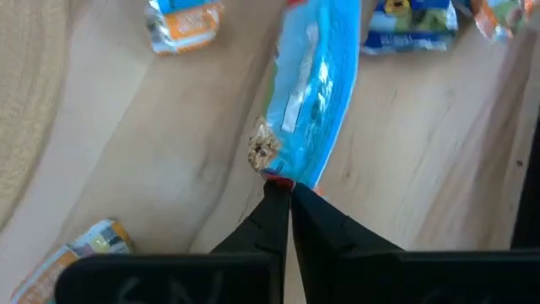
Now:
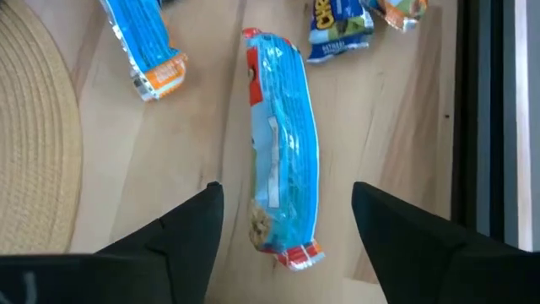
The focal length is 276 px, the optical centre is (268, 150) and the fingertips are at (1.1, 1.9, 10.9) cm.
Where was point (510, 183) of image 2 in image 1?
out of view
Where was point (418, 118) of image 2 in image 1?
[484, 157]
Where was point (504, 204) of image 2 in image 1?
out of view
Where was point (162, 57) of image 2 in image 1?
[192, 0]
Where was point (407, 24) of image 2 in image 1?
[499, 35]
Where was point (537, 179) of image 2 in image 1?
out of view
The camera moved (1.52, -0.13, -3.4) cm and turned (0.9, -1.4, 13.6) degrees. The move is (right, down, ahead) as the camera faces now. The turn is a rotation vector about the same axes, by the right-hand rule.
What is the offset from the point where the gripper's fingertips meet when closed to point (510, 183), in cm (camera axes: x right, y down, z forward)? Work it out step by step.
Match in image 1: out of view, so can't triangulate
Estimated depth ≈ 13.8 cm
Right of the camera ≈ 12.3 cm
Down from the camera ≈ 1.7 cm
From the fingertips = (right, down, depth) - fingertips = (12.3, 1.7, 13.8) - (1.1, 1.9, 10.9) = (11.2, -0.2, 2.9) cm
Would closing now pinch that exact spot? no
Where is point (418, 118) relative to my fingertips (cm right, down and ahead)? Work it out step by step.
Match in image 1: (484, 157)
Lens distortion: small
With the camera's turn undone = (484, 157) rotated by (-0.9, 1.4, -13.6) degrees = (491, 109)
Shift in x = 491 - 418 = 73 px
Pixels from centre = 491 - 268 = 223 px
Depth = (focal length × move right - pixels from centre × move ahead) / shift = (276 × 1.52 - 223 × (-3.4)) / 73 = (419.52 - (-758.2)) / 73 = 1177.72 / 73 = 16.1 cm
Right of the camera = (x - centre x) × depth / focal length = (418 - 268) × 16.1 / 276 = 8.8 cm
Down from the camera = (y - centre y) × depth / focal length = (118 - 150) × 16.1 / 276 = -1.9 cm
From the fingertips = (right, down, depth) - fingertips = (8.8, -1.9, 16.1) - (1.1, 1.9, 10.9) = (7.7, -3.8, 5.2) cm
Would closing now pinch that exact spot? no
